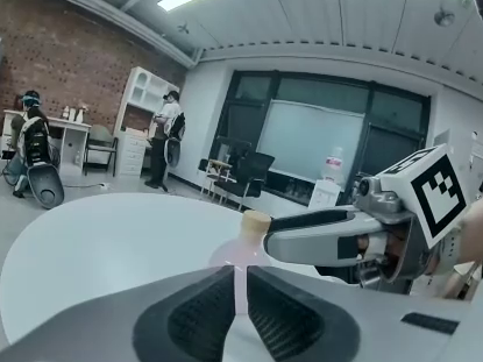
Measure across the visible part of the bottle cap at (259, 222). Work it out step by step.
True size ~ 2.6 cm
Opposite edges: (242, 219), (269, 225)
Size in pixels = sqrt((269 - 242)**2 + (225 - 219)**2) = 28 px
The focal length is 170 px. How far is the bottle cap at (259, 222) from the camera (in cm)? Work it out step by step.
Distance = focal length * true size / size in pixels = 170 * 2.6 / 28 = 15.8 cm
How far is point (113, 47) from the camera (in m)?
2.10
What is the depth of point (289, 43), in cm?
234.1
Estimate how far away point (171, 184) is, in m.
3.12
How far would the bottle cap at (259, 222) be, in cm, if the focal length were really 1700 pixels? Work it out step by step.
Distance = focal length * true size / size in pixels = 1700 * 2.6 / 28 = 157.9 cm
